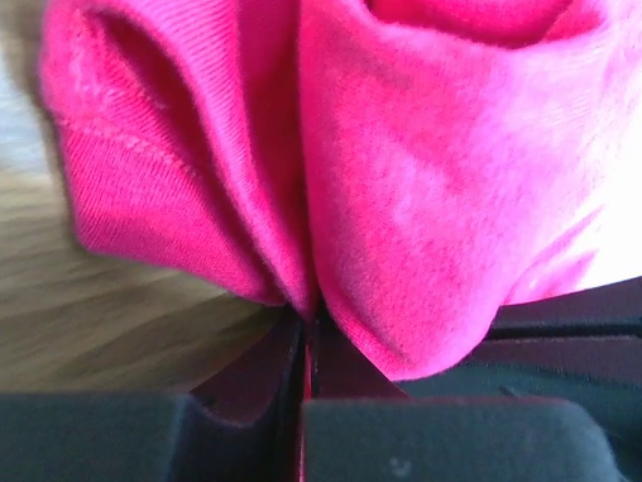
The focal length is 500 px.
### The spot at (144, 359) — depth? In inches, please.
4.1 inches

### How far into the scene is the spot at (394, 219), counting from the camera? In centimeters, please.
9.0 centimeters

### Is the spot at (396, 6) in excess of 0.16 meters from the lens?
No

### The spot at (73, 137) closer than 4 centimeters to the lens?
No

